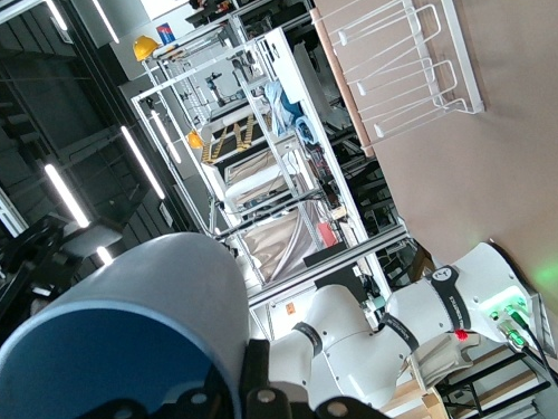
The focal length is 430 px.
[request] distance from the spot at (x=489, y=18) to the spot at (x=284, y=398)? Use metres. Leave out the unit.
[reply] 0.599
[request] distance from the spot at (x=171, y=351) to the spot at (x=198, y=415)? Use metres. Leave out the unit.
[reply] 0.099
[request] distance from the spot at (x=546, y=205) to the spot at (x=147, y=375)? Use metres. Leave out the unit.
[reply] 0.633
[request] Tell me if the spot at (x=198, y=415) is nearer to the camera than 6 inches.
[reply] Yes.
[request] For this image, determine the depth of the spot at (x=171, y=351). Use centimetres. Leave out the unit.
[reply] 20.2
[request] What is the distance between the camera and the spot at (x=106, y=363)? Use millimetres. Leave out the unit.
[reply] 178
